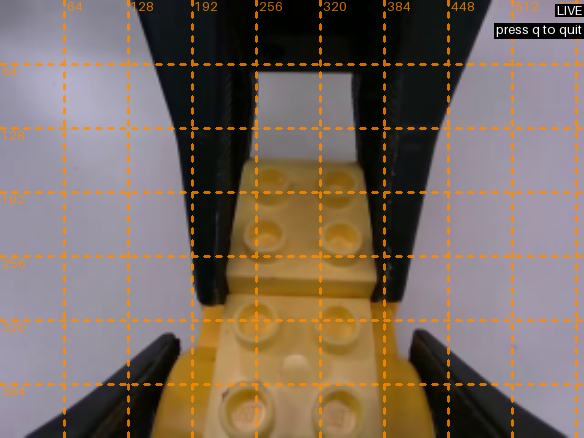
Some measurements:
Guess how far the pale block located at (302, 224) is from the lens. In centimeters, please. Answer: 8.2 centimeters
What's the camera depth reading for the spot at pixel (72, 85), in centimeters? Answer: 19.6 centimeters
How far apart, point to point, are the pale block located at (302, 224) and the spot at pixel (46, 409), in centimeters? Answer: 8.9 centimeters
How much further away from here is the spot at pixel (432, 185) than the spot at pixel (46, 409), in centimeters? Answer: 5.7 centimeters
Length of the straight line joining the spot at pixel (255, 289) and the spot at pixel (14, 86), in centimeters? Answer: 20.8 centimeters
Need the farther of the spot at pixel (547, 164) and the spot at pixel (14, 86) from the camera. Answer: the spot at pixel (14, 86)
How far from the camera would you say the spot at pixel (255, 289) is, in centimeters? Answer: 7.7 centimeters
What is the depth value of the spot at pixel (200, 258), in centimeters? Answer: 7.3 centimeters
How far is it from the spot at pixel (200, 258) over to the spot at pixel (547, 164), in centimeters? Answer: 16.9 centimeters
